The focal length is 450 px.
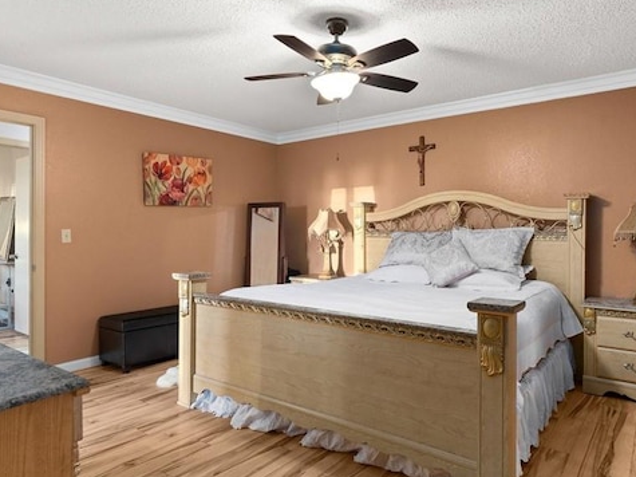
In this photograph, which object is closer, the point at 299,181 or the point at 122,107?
the point at 122,107

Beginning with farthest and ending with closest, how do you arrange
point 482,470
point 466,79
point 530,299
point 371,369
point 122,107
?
point 122,107, point 466,79, point 530,299, point 371,369, point 482,470

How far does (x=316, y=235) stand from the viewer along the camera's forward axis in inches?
198

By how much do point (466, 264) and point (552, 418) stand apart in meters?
1.23

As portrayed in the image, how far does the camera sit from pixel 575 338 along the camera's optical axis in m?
3.58

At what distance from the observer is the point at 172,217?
4806 millimetres

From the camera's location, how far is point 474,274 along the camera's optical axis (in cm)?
352

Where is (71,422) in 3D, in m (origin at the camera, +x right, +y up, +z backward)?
(-0.53, -0.40, -1.01)

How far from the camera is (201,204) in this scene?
5058mm

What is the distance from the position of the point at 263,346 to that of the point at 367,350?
76 centimetres

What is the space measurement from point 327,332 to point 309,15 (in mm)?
1809

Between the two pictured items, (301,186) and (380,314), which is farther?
(301,186)

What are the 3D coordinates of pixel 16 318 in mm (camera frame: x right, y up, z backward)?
(-3729, -989, -5849)

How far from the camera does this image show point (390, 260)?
4.20 m

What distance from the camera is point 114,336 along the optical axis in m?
4.01

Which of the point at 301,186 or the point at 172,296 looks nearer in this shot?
the point at 172,296

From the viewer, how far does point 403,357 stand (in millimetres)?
2152

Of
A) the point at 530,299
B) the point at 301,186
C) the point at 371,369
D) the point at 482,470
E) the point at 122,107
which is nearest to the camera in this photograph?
the point at 482,470

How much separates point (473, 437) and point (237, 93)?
3.41 metres

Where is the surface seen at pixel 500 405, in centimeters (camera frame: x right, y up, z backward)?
(75, -69, -180)

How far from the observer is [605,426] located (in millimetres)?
2697

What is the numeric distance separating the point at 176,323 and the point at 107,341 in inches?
22.6

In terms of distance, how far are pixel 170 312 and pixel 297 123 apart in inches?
101
